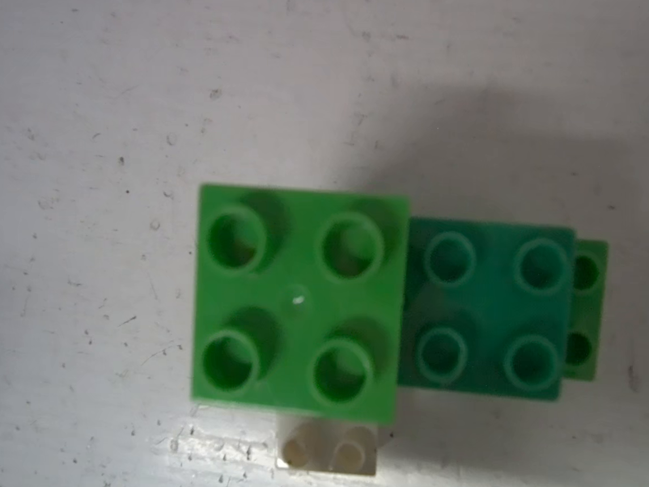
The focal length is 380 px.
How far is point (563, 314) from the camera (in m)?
0.07
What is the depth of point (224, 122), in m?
0.13
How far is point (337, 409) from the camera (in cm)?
5.6
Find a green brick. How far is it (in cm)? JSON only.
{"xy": [300, 256], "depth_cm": 5.6}
